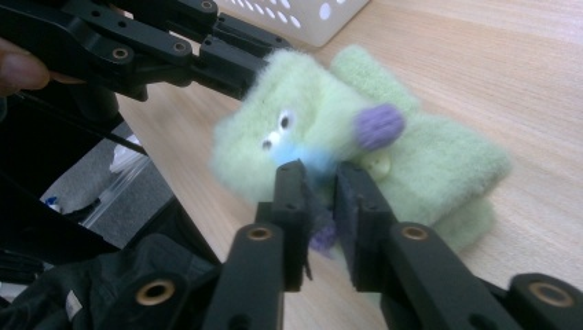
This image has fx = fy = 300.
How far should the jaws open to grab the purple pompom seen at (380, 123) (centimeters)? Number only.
1.4
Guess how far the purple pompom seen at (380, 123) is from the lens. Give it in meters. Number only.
0.086
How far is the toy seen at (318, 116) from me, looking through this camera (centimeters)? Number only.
10.0
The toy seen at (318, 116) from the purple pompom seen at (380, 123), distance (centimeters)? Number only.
2.2
